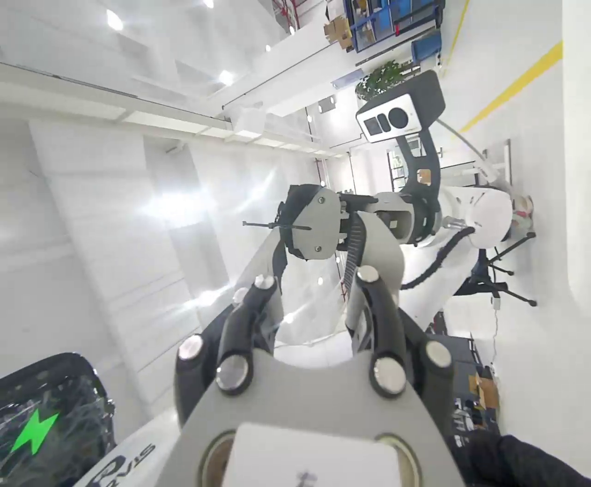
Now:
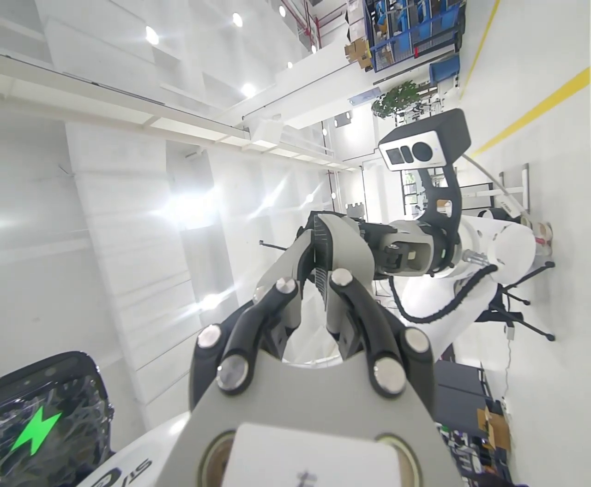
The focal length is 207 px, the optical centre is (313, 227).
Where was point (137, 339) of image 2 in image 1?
[135, 341]
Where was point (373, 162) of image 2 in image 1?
[361, 147]
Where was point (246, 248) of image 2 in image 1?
[238, 244]
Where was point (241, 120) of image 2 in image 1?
[221, 109]
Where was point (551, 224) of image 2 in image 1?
[531, 197]
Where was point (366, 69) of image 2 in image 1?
[348, 49]
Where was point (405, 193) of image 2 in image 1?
[393, 177]
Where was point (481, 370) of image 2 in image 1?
[471, 340]
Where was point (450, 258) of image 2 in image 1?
[432, 225]
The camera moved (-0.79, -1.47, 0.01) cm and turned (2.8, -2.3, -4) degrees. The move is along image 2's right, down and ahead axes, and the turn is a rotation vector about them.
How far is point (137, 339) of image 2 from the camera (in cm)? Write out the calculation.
In image 1: (135, 341)
Lens distortion: small
With the camera's turn undone = (135, 341) rotated by (-2.8, 2.3, 4) degrees = (137, 338)
Parallax in y = 338 - 339 = -1 px, too small to triangulate
Estimated depth ~ 296.7 cm
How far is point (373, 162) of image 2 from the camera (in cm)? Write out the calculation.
In image 1: (361, 147)
Lens distortion: small
With the camera's turn undone = (361, 147) rotated by (-2.8, 2.3, 4) degrees = (374, 161)
Parallax in x = 374 - 373 = 1 px, too small to triangulate
Estimated depth ~ 715.8 cm
